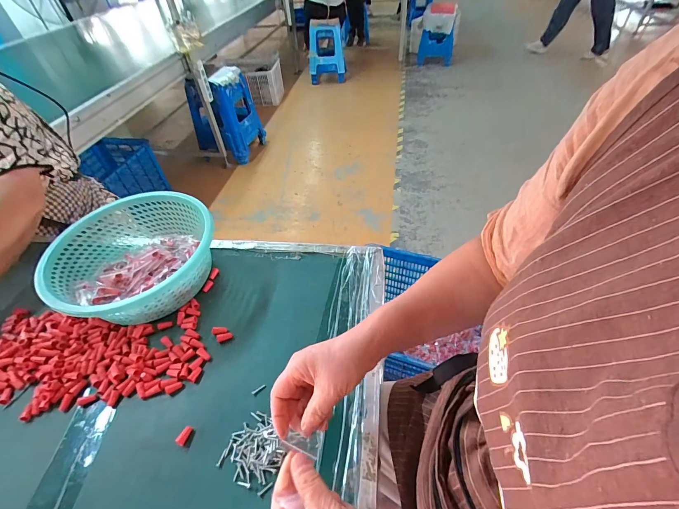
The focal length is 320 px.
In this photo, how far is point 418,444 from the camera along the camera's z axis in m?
0.453

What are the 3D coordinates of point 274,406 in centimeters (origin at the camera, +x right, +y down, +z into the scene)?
(-6.9, 16.0, 33.8)

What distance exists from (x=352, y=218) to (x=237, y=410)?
1534mm

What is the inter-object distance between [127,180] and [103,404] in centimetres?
180.4

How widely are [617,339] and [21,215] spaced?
2.894 ft

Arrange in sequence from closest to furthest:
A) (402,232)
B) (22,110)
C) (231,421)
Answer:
(231,421) < (22,110) < (402,232)

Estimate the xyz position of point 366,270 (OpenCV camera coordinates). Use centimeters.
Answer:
(5.0, 3.0, 59.7)

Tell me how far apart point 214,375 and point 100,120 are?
62.91 inches

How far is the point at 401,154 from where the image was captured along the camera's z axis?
2378 mm

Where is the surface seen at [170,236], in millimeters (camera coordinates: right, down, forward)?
(-363, -38, 692)

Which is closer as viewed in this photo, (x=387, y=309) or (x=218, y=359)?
(x=387, y=309)

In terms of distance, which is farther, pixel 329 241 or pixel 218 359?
pixel 329 241

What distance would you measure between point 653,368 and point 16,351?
773 mm

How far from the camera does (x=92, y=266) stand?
612 mm

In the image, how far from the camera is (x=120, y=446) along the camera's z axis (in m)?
0.430

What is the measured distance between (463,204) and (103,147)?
2300mm

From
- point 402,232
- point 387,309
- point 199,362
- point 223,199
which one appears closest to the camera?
point 387,309

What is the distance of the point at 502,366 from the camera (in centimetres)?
22.8

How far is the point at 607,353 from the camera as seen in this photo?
0.164 m

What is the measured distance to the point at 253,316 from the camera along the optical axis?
55.2 centimetres

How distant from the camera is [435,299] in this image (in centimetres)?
36.5

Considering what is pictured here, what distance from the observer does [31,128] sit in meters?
0.711

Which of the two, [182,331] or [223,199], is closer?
[182,331]
